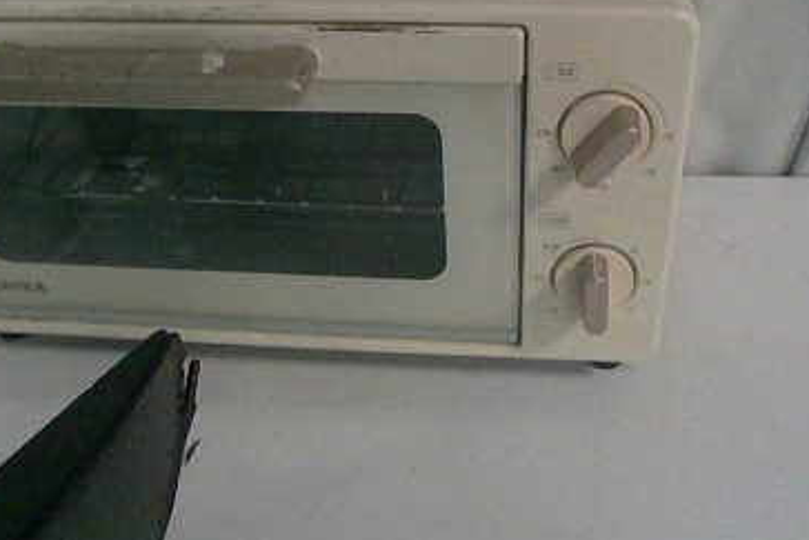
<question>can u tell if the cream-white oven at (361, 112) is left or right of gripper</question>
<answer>Left.</answer>
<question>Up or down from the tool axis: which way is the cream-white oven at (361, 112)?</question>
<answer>Down.</answer>
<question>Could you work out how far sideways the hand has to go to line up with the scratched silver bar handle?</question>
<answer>Left: 9.5 centimetres.</answer>
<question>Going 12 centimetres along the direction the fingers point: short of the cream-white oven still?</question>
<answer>Yes.</answer>
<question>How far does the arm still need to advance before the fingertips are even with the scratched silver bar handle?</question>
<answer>~21.7 centimetres.</answer>
